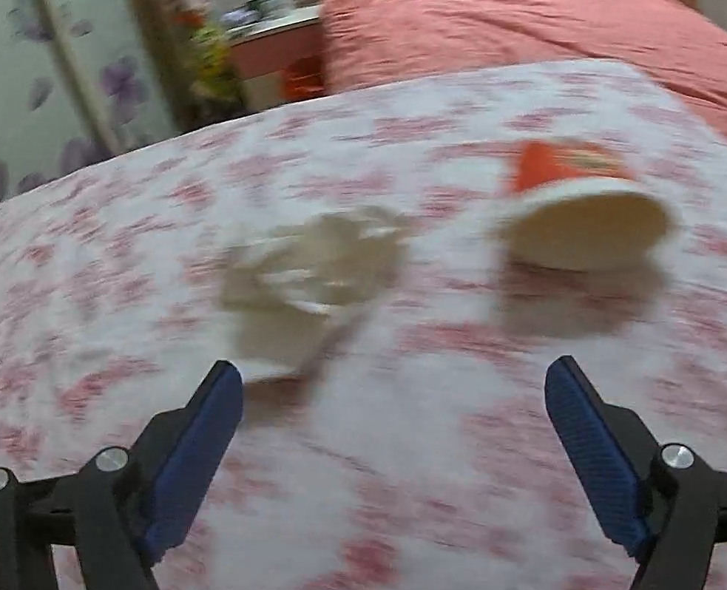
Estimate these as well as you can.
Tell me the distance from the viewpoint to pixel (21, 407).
It's 21.0 centimeters away.
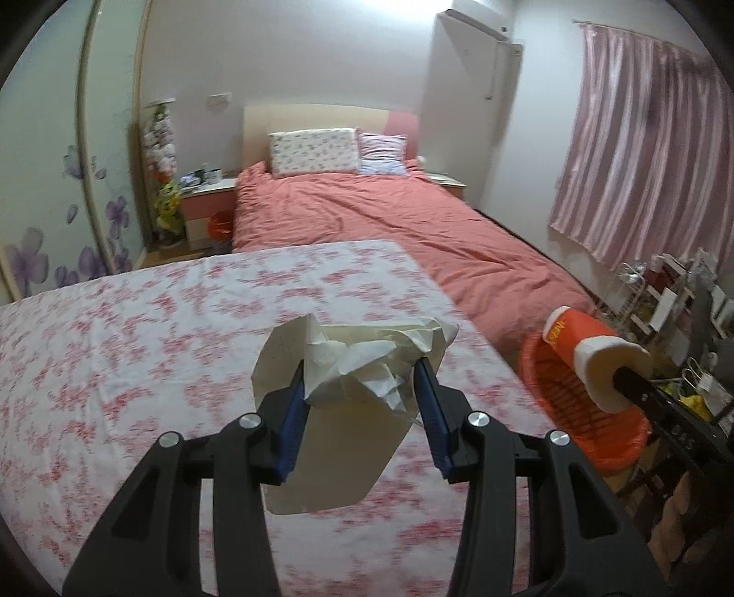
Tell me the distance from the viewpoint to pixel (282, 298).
It's 36.8 centimeters away.
